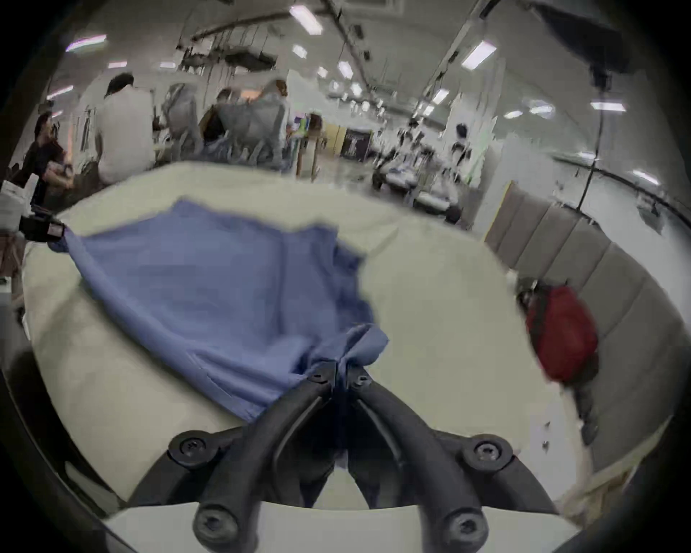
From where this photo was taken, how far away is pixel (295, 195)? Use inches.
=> about 27.6 inches
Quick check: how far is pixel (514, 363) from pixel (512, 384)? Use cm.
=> about 6.1 centimeters
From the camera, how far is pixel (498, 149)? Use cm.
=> about 204.7 centimeters
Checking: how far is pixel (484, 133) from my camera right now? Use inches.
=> about 94.5 inches
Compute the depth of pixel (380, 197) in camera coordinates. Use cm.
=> about 310.6 centimeters
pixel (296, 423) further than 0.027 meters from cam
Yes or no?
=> yes
